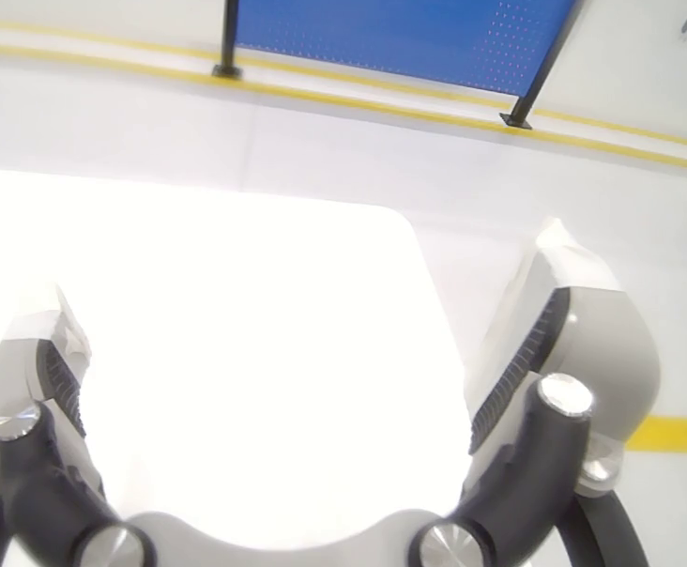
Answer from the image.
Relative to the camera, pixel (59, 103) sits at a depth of 1.60 metres.
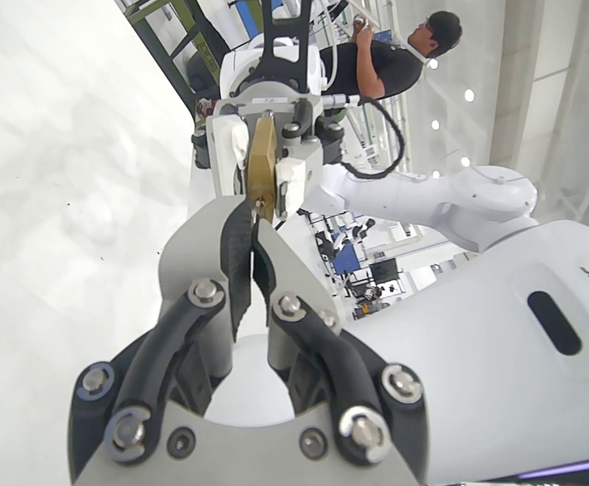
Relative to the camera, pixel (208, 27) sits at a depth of 1.52 metres.
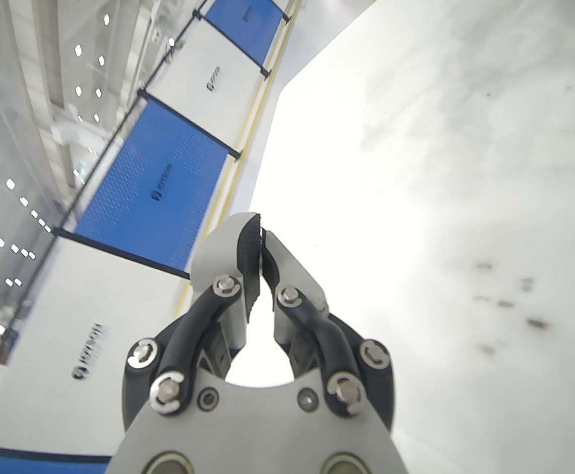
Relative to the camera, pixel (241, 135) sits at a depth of 2.77 metres.
